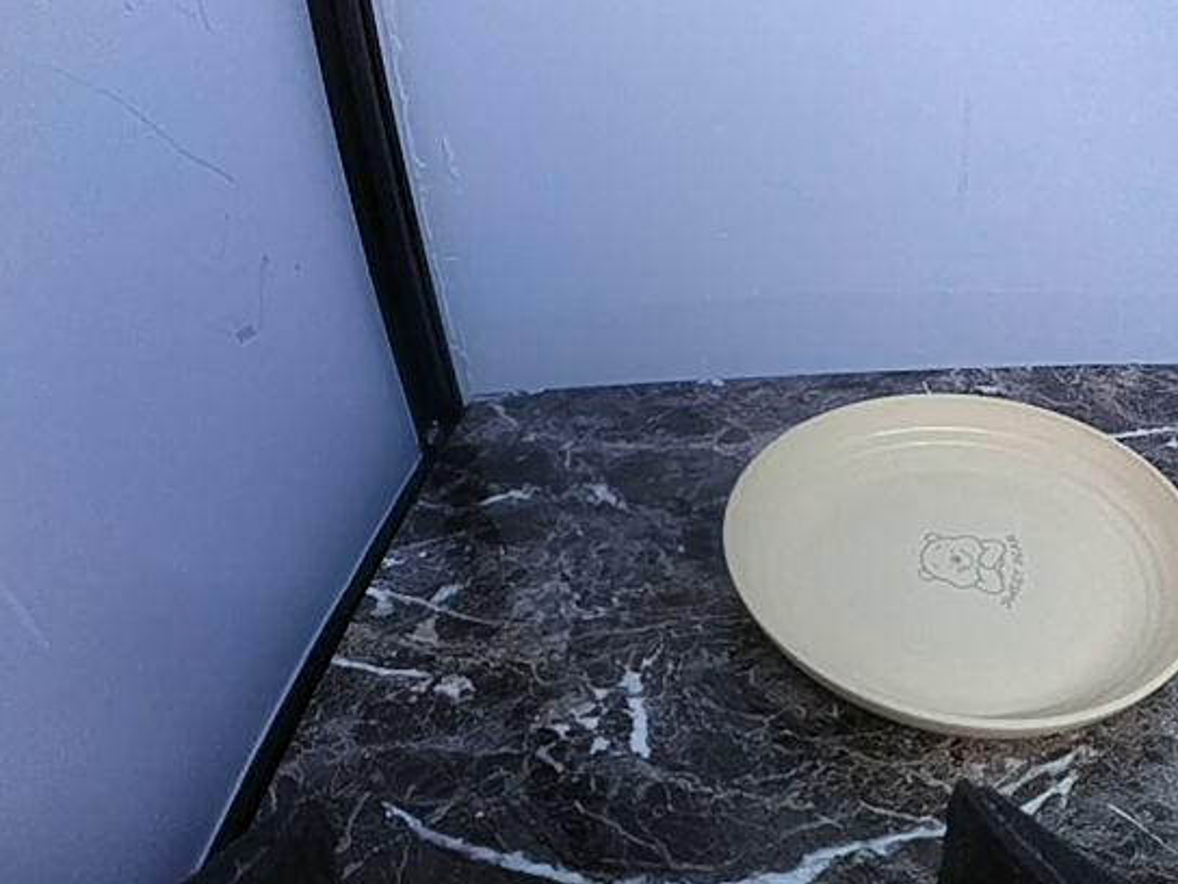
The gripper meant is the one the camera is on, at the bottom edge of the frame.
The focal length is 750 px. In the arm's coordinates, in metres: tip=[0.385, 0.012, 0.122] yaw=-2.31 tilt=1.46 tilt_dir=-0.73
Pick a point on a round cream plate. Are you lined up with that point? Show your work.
Round cream plate: pixel (984, 570)
Spot straight below the gripper: below the image
Offset right in the image ≈ 0.130 m
Offset up in the image ≈ 0.159 m
Image right, in the arm's axes = (cos(yaw), sin(yaw)) = (cos(-2.31), sin(-2.31)) = (-0.674, -0.739)
Image up, in the arm's axes = (-sin(yaw), cos(yaw)) = (0.739, -0.674)
Move = offset right × image right + offset up × image up = 0.130 × (-0.674, -0.739) + 0.159 × (0.739, -0.674) = (0.030, -0.203) m
Goal = tip + move = (0.385, 0.012) + (0.030, -0.203) = (0.415, -0.191) m
Distance to move = √(0.030² + (-0.203)²) = 0.205 m
Lined up (within 0.02 m)? 0.205 ≥ 0.02, so no
